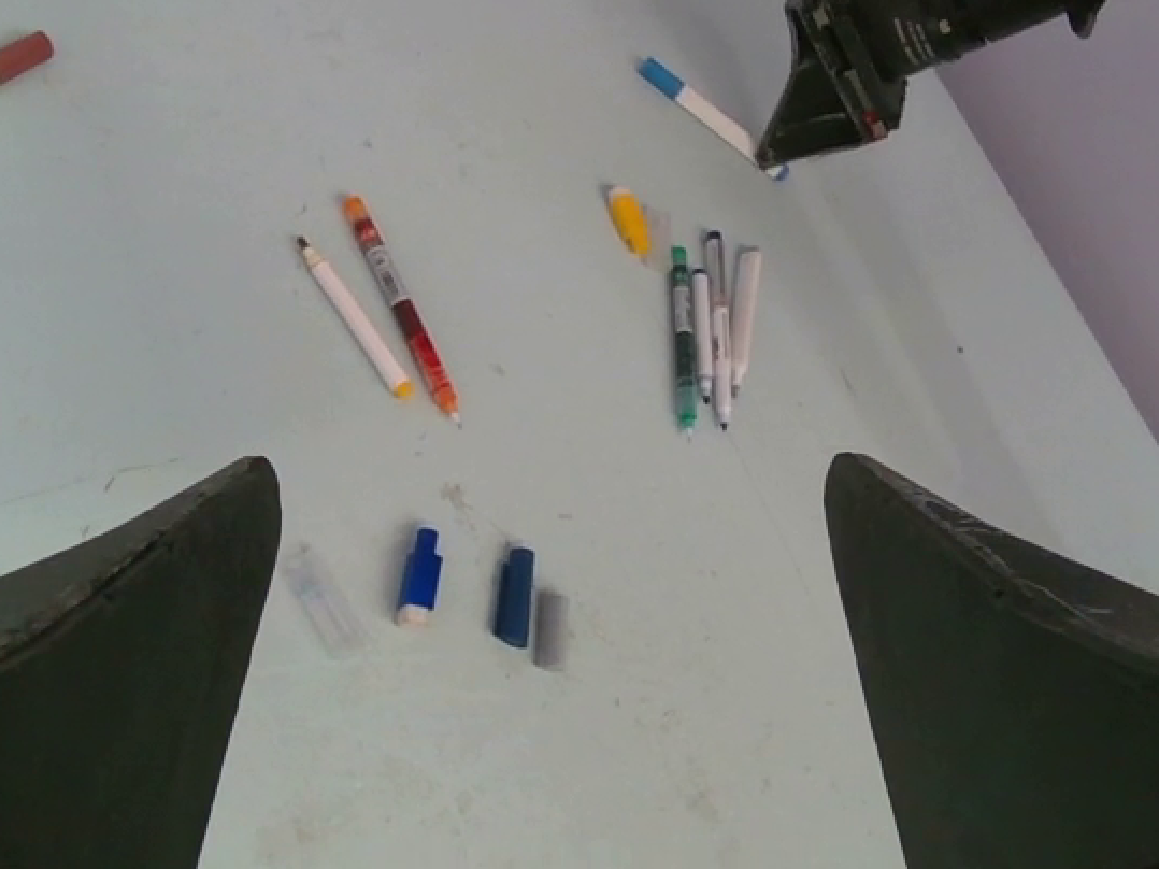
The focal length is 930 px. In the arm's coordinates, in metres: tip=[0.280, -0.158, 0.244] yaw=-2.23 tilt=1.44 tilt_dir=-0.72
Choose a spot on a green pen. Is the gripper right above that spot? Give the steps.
Green pen: pixel (678, 274)
Spot straight below the gripper: (248, 717)
Gap right in the picture ≈ 0.195 m
Gap up in the picture ≈ 0.259 m
Picture right, in the arm's axes = (cos(yaw), sin(yaw)) = (cos(-2.23), sin(-2.23)) = (-0.612, -0.790)
Picture up, in the arm's axes = (-sin(yaw), cos(yaw)) = (0.790, -0.612)
Move = gap right · picture right + gap up · picture up = 0.195 · (-0.612, -0.790) + 0.259 · (0.790, -0.612) = (0.085, -0.313) m
Target = tip + move = (0.280, -0.158) + (0.085, -0.313) = (0.365, -0.471) m
Length of the move = √(0.085² + (-0.313)²) = 0.324 m
Lined up (within 0.02 m)? 0.324 ≥ 0.02, so no
